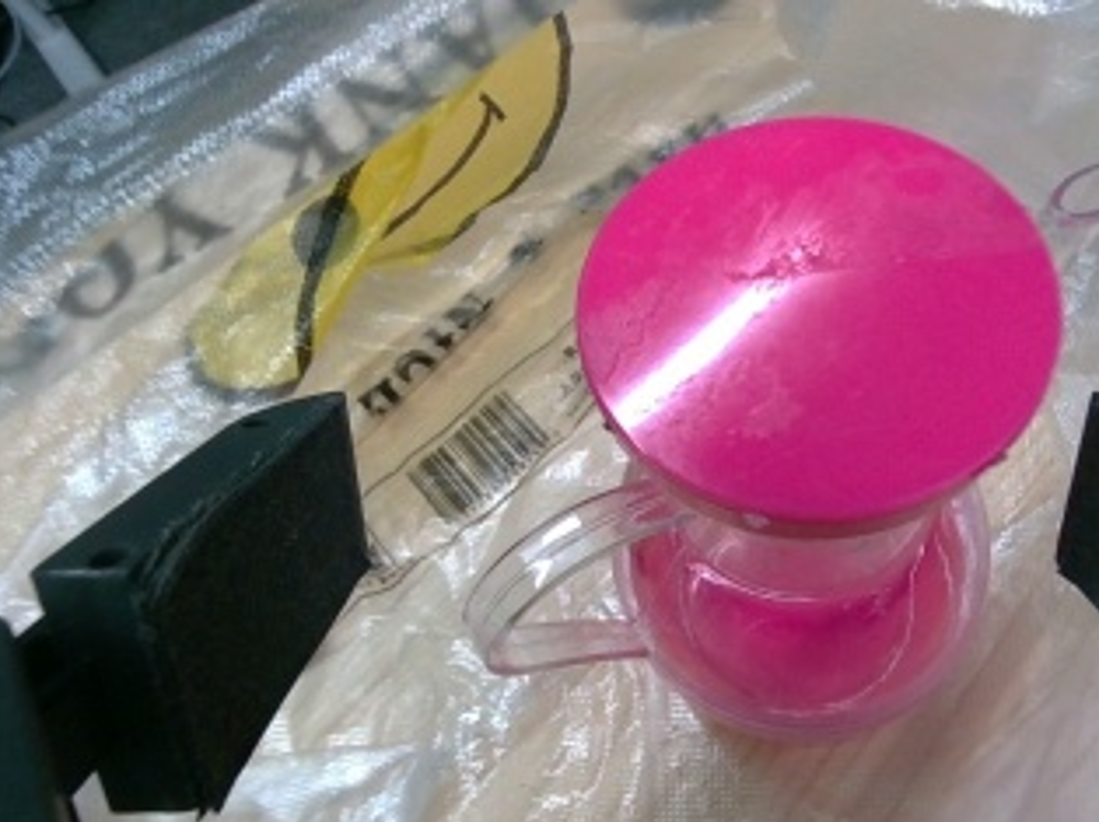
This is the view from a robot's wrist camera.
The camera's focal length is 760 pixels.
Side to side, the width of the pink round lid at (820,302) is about 4.1cm.
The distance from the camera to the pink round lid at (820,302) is 6.8cm.
